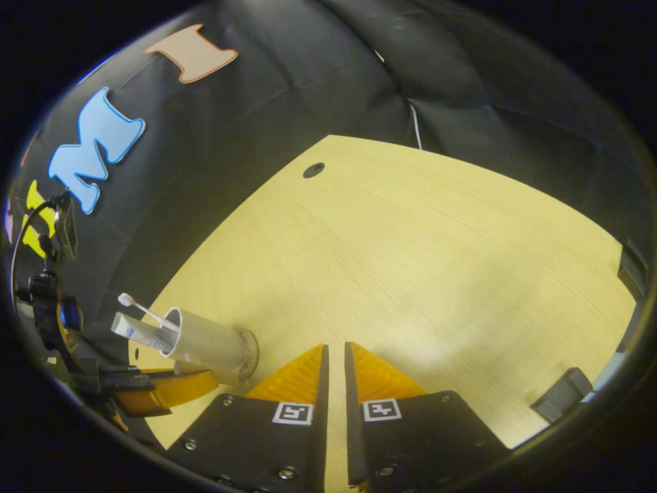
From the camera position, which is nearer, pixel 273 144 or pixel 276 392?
pixel 276 392

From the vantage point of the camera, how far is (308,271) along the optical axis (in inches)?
11.85

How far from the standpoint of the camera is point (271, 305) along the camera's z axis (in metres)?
0.292

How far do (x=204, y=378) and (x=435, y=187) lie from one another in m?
0.401

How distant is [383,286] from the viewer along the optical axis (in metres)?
0.237

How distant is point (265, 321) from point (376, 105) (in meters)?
0.661

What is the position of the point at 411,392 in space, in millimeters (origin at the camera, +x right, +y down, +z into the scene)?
(39, 73, 76)

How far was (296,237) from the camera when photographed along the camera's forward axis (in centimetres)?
35.9

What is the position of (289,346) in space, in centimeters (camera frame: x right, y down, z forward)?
(-4.5, 13.1, 23.8)

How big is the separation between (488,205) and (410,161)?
169 mm

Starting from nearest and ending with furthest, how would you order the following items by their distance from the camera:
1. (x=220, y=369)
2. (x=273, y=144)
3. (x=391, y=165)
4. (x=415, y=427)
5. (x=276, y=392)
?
1. (x=415, y=427)
2. (x=276, y=392)
3. (x=220, y=369)
4. (x=391, y=165)
5. (x=273, y=144)

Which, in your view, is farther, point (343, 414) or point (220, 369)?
point (220, 369)

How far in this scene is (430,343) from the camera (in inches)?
6.91

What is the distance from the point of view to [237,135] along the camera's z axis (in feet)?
1.495

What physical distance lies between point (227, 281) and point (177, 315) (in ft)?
0.572

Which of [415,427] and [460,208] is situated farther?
[460,208]

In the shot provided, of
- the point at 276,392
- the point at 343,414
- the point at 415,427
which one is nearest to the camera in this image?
the point at 415,427

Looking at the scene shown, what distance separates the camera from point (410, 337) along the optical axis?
189 mm

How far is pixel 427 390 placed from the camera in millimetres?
147

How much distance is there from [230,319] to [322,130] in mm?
553

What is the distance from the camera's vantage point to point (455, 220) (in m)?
0.240

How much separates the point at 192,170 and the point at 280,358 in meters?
0.510

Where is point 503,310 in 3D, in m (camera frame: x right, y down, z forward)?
(0.164, 0.062, 0.155)
